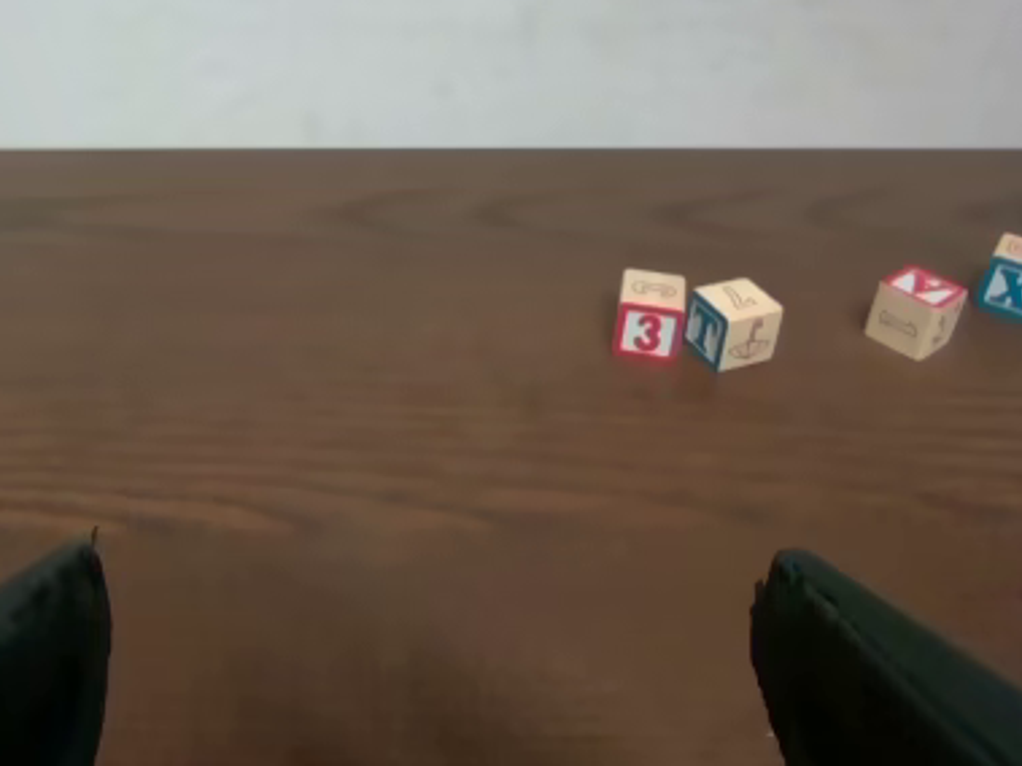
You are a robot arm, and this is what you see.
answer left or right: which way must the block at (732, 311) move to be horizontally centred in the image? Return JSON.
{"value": "left"}

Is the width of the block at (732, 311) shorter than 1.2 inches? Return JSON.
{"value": false}

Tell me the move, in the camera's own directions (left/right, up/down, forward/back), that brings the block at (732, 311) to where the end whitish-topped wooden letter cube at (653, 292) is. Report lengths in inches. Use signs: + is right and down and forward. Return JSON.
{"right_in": -1.2, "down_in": -0.3, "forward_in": 0.5}

